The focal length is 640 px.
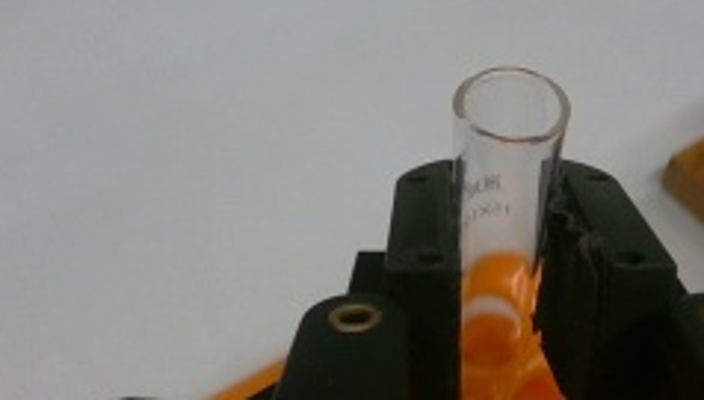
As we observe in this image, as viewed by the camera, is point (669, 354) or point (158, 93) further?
point (158, 93)

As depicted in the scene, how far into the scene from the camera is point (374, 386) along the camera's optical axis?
62 millimetres

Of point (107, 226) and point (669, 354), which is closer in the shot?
point (669, 354)

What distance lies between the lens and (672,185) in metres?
0.20

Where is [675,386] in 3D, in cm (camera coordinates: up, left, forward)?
(-2.1, -3.6, 6.8)

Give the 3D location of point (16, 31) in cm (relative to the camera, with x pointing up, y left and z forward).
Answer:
(7.3, 14.4, 30.0)

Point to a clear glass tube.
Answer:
(504, 158)

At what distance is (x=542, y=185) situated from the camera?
85mm

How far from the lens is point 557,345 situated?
0.09 meters

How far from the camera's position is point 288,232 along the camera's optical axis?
21.1 cm

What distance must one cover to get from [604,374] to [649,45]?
20.8cm

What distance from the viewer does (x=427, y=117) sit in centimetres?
23.6

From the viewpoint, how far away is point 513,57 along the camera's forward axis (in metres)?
0.25

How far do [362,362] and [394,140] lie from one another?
169 mm

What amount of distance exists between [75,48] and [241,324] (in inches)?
6.31

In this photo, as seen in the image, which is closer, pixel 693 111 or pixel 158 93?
pixel 693 111

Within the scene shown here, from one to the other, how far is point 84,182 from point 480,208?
0.18 m

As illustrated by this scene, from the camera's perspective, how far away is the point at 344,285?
196 millimetres
